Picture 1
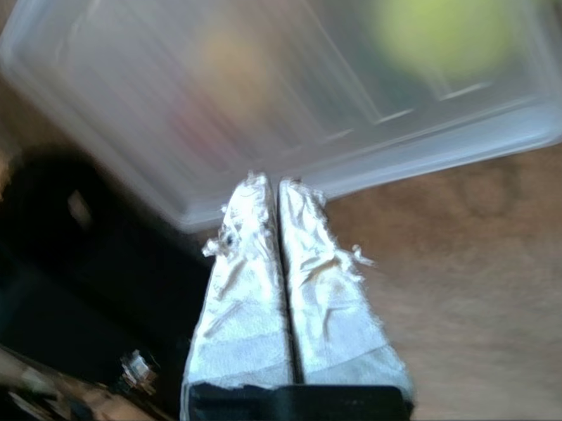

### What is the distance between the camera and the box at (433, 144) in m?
0.224 meters

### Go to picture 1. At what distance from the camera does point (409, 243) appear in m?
0.386 meters

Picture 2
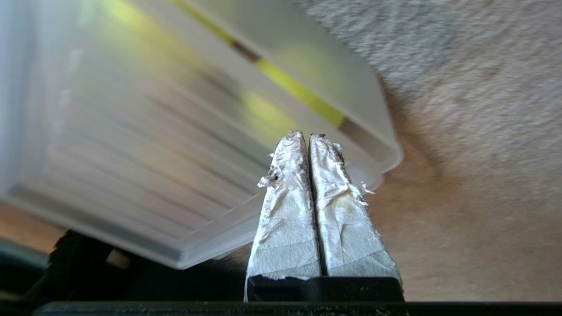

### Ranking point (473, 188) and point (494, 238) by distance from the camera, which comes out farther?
point (494, 238)

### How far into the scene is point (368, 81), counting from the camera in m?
0.175 meters

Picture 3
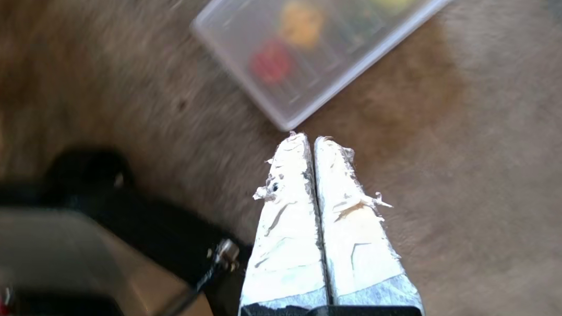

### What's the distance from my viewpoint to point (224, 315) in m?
0.382 meters

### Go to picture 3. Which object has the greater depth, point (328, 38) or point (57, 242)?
point (328, 38)

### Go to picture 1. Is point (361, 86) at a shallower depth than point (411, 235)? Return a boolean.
true

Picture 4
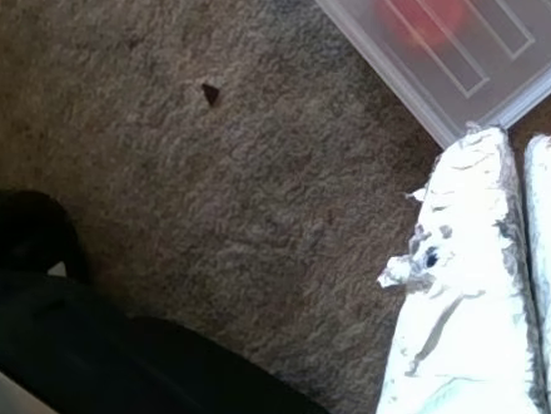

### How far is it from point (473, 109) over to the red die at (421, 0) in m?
0.068 meters

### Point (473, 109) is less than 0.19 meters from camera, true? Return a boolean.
false

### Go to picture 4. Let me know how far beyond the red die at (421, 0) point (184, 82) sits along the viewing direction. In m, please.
0.117 meters

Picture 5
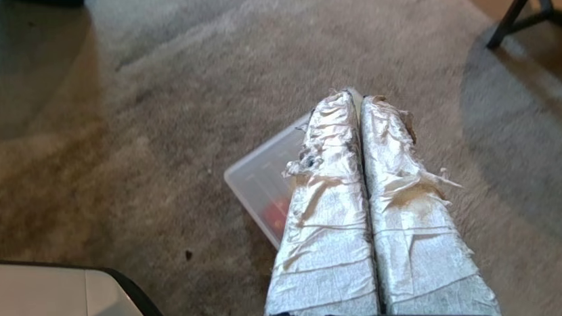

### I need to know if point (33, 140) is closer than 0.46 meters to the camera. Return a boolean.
false

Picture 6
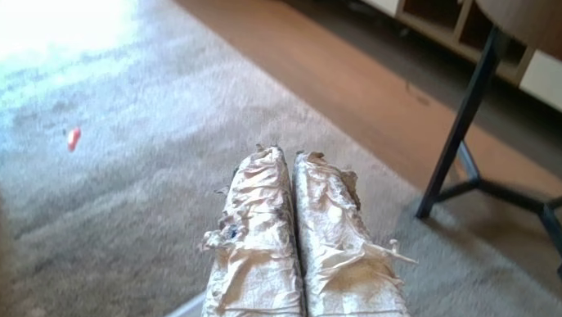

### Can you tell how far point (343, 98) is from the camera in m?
1.347 meters

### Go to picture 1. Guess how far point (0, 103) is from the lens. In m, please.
0.507 meters

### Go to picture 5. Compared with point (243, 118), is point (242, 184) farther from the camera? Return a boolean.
false

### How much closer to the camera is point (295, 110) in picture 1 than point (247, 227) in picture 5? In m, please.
0.496 meters

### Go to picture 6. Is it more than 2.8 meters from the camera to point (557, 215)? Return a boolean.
false

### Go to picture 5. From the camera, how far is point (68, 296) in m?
0.472 meters

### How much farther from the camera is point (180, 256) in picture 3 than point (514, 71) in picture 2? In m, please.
0.180 meters

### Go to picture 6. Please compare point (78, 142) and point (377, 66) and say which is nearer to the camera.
point (78, 142)

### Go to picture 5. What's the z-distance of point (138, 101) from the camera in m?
0.858 meters

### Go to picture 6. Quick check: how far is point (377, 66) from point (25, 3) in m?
1.032 meters

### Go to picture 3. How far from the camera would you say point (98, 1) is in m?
0.498 meters

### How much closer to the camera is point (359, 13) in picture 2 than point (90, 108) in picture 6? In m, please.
1.036 meters

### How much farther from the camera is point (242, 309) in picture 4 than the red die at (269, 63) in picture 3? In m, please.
0.149 meters

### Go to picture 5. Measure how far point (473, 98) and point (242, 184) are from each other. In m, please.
0.485 meters

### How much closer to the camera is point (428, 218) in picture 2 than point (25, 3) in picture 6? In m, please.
1.212 meters

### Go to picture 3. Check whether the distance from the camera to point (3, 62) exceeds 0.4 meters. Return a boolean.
true

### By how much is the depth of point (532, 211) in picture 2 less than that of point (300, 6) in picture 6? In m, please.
1.403 meters

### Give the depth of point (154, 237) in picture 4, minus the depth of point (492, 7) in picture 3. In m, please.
0.145 meters

